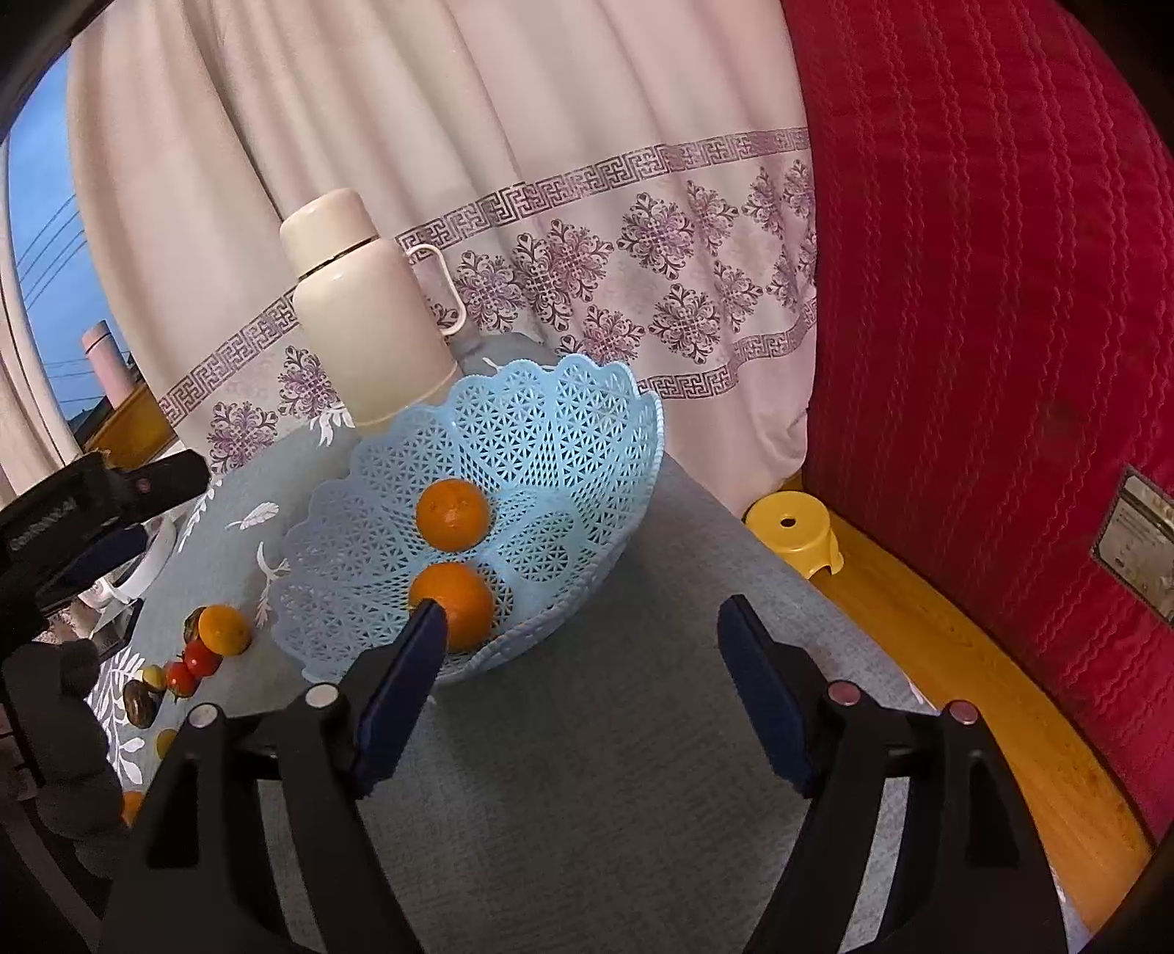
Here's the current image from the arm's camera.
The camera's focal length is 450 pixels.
the small orange fruit seen at 450,511 measured width: 0.04 m
camera range to the small orange fruit seen at 450,511: 0.23 m
